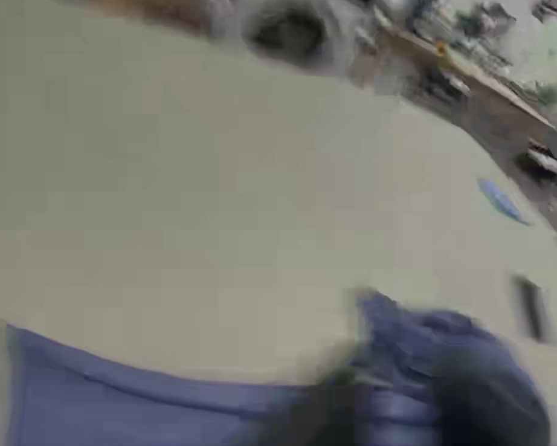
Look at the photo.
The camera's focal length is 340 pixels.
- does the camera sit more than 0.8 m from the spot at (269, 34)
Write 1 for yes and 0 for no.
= 1
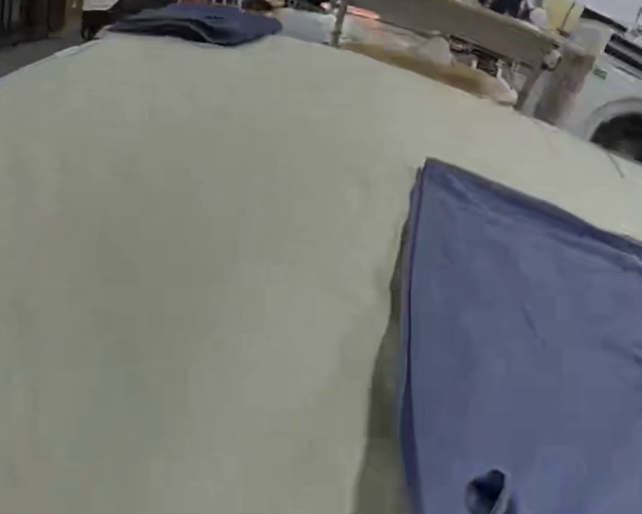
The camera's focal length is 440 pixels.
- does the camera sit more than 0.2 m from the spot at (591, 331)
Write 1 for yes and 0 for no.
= 1
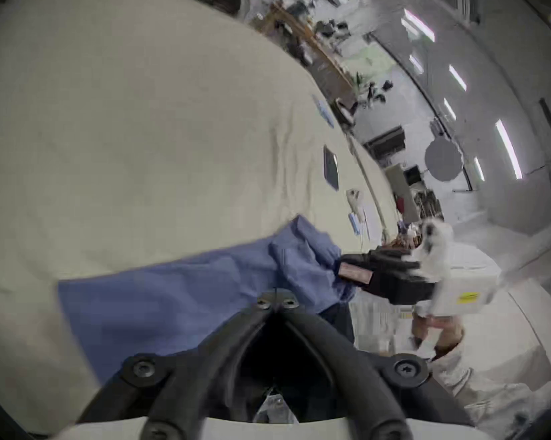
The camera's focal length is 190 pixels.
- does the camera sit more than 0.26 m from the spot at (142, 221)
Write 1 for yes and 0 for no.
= 0
